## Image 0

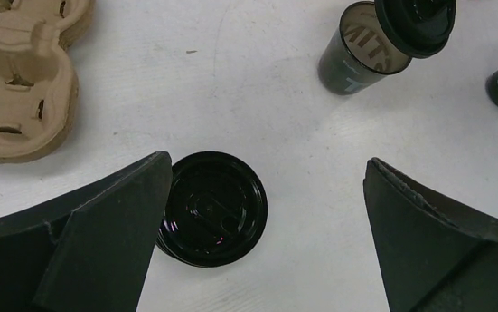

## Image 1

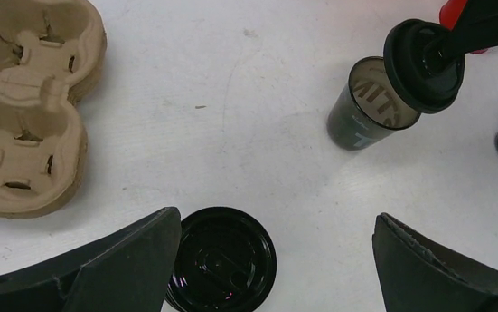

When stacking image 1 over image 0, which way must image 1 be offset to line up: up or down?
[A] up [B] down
A
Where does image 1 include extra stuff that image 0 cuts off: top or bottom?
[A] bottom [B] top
B
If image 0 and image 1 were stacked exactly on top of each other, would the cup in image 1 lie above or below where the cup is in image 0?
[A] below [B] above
A
